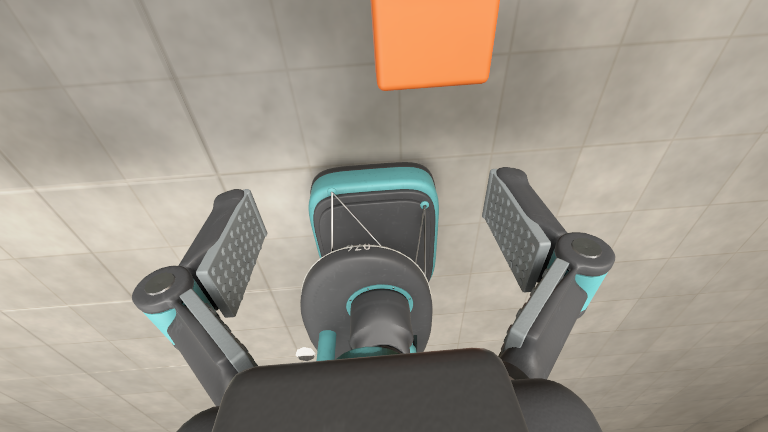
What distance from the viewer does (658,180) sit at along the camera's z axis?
1.150 m

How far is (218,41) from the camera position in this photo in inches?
31.50

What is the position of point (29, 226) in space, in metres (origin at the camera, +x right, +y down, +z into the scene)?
(-1.260, 0.037, 1.129)

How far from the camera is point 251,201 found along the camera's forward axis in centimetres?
12.8

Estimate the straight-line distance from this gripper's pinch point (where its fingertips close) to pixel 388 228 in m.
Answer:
0.852

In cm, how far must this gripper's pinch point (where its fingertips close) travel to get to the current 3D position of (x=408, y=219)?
83.5

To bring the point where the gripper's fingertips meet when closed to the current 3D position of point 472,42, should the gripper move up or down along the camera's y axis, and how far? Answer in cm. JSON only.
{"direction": "up", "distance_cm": 3.6}

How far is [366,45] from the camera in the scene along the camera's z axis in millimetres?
824

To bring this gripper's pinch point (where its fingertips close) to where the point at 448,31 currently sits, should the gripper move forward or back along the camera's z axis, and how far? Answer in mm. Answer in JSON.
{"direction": "back", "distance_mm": 60}

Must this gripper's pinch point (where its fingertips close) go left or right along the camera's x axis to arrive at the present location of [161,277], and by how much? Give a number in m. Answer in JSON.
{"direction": "left", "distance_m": 0.059}

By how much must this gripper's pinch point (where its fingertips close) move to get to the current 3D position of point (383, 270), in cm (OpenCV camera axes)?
(0.4, 13.6, 61.9)

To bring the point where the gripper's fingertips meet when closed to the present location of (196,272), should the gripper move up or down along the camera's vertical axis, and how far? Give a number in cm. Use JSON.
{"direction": "down", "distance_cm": 2.3}

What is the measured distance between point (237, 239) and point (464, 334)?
5.982 feet

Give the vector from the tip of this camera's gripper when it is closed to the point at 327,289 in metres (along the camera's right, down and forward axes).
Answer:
(-0.135, 0.188, 0.650)

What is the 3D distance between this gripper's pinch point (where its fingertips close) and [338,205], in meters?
0.803

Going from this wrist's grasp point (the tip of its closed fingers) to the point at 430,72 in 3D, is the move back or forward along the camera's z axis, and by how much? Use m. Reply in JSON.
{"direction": "back", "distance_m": 0.054}

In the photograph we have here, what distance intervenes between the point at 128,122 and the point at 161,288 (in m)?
1.107

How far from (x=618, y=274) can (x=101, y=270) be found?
224.9 centimetres

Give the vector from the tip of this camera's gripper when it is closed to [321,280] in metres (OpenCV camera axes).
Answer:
(-0.146, 0.162, 0.630)

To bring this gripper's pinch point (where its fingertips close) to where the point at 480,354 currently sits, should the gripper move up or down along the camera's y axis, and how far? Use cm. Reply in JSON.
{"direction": "down", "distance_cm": 2.2}
